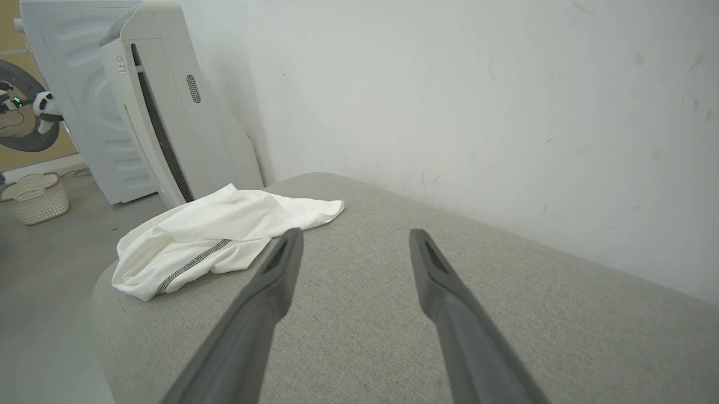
**Depth to the spot at 560,164, please. Report lengths in cm.**
47.3 cm.

**Which is further into the scene, the spot at 628,339 or the spot at 98,199?**
The spot at 98,199.

**What's the depth of the spot at 609,317 in this frame? Report lengths in cm.**
29.0 cm.

**The spot at 559,333 — depth? Report lengths in cm.**
27.3 cm.

**distance camera the spot at 319,300
Report lengths in cm.**
32.2 cm.

